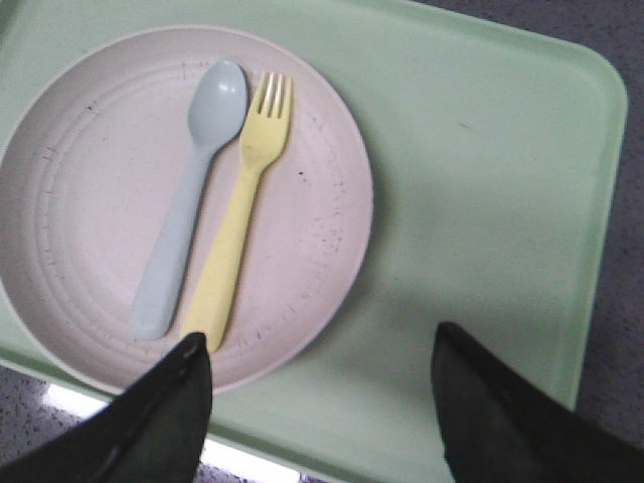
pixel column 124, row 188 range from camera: 281 mm
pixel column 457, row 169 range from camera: 284 mm
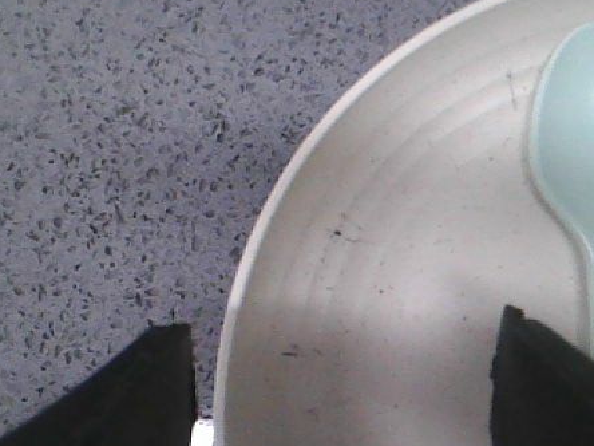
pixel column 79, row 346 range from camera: 179 mm
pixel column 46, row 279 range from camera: 185 mm
